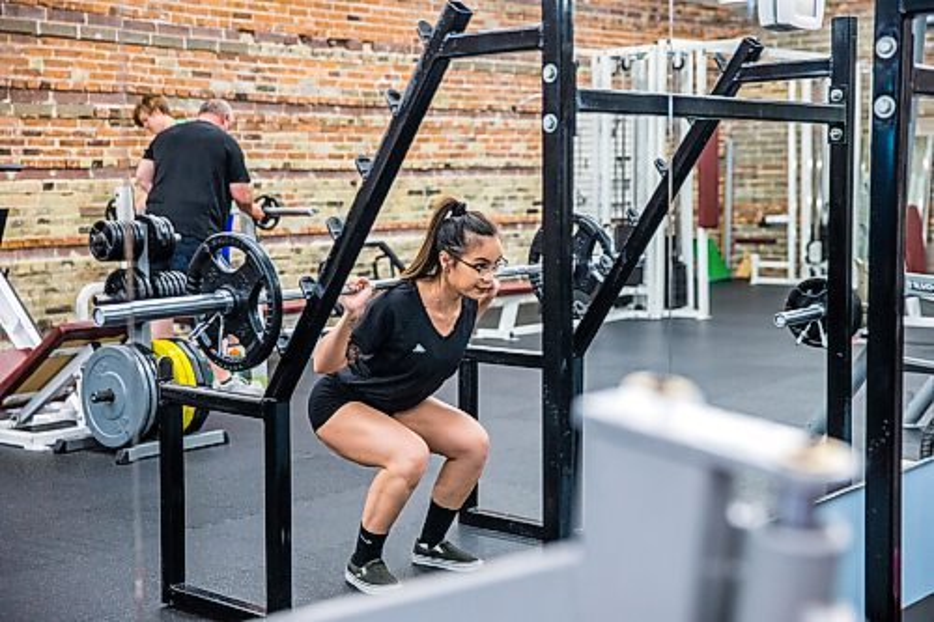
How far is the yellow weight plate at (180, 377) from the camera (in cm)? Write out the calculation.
Edges: (152, 340), (188, 432)
Real size ≈ 36.1 cm
Size in pixels = √((188 - 152)² + (432 - 340)²) = 99 px
Focal length ≈ 1300 px
Distance from the camera = focal length · real size / size in pixels = 1300 · 36.1 / 99 = 474.0 cm
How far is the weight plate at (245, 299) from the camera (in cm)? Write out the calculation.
Edges: (227, 232), (239, 373)
Real size ≈ 34.0 cm
Size in pixels = √((239 - 227)² + (373 - 232)²) = 142 px
Distance from the camera = focal length · real size / size in pixels = 1300 · 34.0 / 142 = 311.3 cm
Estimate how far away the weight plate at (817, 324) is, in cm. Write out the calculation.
Edges: (779, 312), (862, 312)
Real size ≈ 23.4 cm
Size in pixels = 862 - 779 = 83 px
Distance from the camera = focal length · real size / size in pixels = 1300 · 23.4 / 83 = 366.5 cm
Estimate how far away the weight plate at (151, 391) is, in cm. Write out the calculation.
Edges: (144, 345), (150, 438)
Real size ≈ 34.0 cm
Size in pixels = √((150 - 144)² + (438 - 345)²) = 93 px
Distance from the camera = focal length · real size / size in pixels = 1300 · 34.0 / 93 = 475.3 cm
